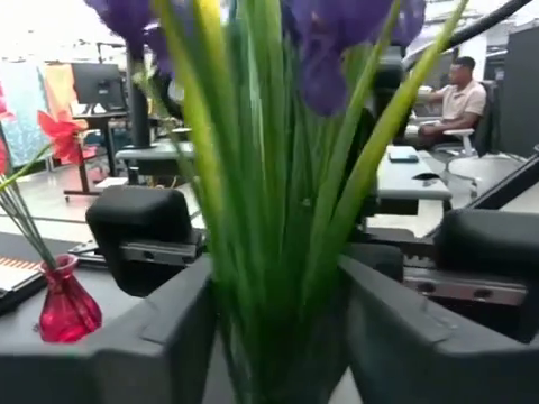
Ignoring left-right and up-down, how far ahead of the fingers along the approach axis is the red vase at 72,318?

Around 24.5cm.

Identify whether the red vase at 72,318 is left or right of the gripper in the image.

Left.

How much should the hand move up or down, in its own frame, to line up with the red vase at 72,318?

20.5cm down.

